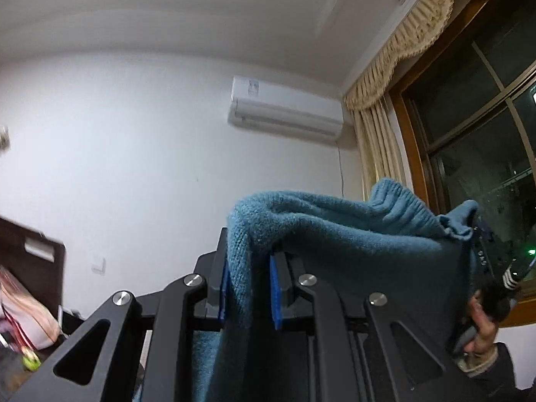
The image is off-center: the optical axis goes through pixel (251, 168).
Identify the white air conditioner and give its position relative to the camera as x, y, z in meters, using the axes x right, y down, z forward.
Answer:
(0.239, -0.368, 1.542)
